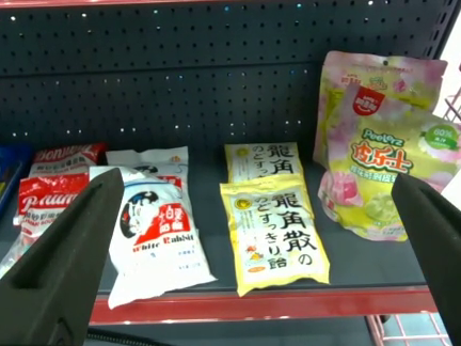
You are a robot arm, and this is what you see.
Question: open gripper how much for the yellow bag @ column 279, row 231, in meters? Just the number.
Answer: 0.104

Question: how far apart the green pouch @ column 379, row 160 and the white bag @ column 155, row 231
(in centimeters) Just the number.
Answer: 26.5

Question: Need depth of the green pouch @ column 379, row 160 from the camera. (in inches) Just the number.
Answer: 15.3

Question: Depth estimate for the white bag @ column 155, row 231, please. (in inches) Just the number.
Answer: 16.0

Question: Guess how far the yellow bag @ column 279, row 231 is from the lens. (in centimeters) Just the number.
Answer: 43.4

